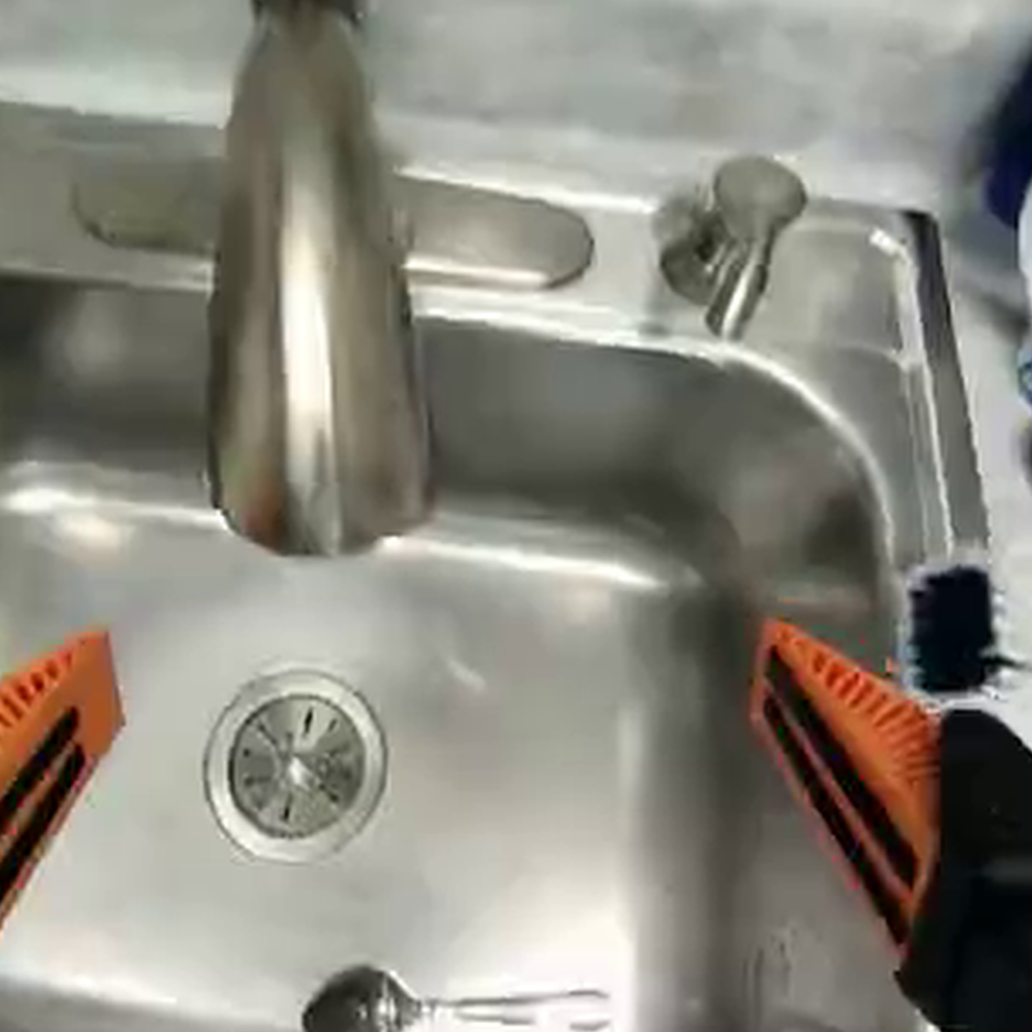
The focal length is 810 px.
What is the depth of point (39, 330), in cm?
44.1
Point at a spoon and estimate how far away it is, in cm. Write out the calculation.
Position in the image: (364, 1006)
Endpoints: (307, 1008), (609, 1008)
Apparent size = 609 − 307 = 302 px
Actual size ≈ 16.9 cm
Depth = focal length × actual size ÷ apparent size = 810 × 16.9 ÷ 302 = 45.3 cm
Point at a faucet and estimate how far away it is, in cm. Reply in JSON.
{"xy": [317, 409], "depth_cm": 16.6}
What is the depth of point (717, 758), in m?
0.473
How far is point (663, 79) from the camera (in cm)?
40.6
